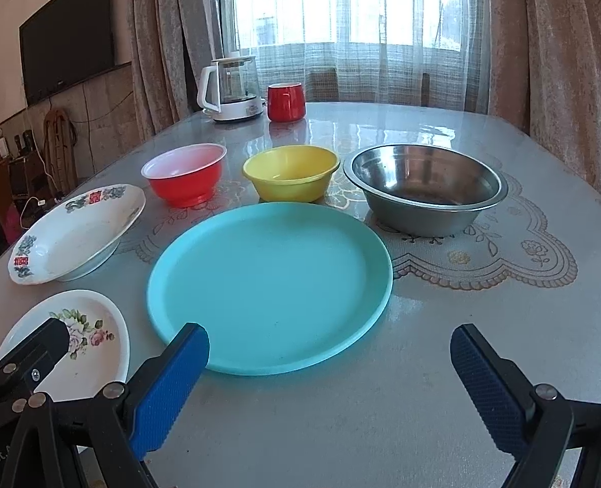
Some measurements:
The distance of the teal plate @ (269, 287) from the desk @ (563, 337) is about 0.245 m.
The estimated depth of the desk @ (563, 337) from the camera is 0.169 m.
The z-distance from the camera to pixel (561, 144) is 0.662 m.
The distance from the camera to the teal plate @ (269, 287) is 0.248 m.
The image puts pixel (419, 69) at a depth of 0.959 m.
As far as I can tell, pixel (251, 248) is 0.289 m from the camera.
